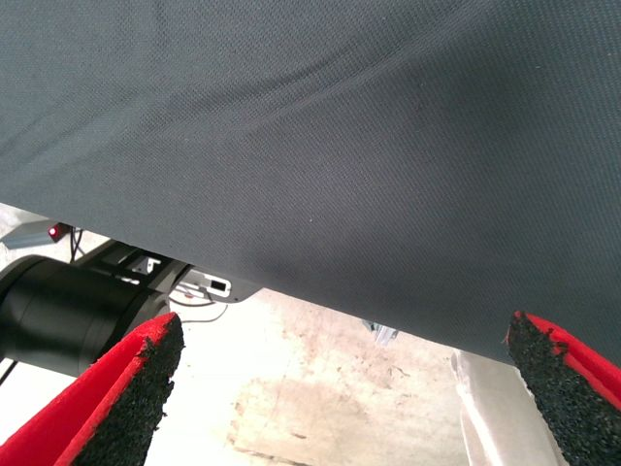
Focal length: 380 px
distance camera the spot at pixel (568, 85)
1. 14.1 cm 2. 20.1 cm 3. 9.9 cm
3. 9.9 cm
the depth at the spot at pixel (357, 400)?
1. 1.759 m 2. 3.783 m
1. 1.759 m
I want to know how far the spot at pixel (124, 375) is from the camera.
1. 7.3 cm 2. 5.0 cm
1. 7.3 cm
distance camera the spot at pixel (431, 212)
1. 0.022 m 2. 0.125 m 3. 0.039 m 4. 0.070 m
2. 0.125 m
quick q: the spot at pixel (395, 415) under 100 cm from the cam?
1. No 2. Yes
1. No
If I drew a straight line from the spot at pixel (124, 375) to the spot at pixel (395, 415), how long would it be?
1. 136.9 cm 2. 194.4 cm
2. 194.4 cm
